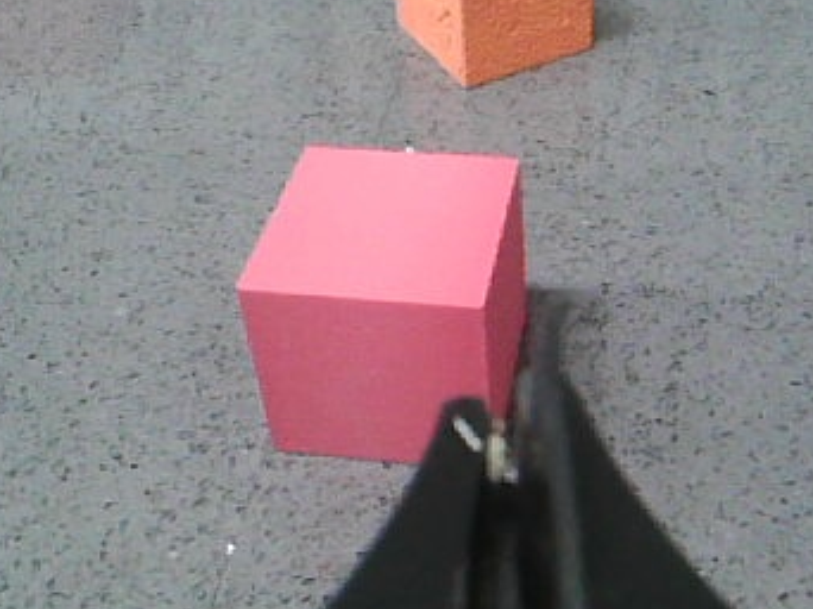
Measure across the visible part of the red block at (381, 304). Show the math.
Physical size: about 8.2 cm
Edges: (374, 457), (388, 152)
Size in pixels = sqrt((388 - 374)^2 + (457 - 152)^2) = 305 px
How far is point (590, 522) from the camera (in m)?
0.087
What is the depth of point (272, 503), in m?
0.305
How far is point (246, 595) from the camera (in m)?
0.284
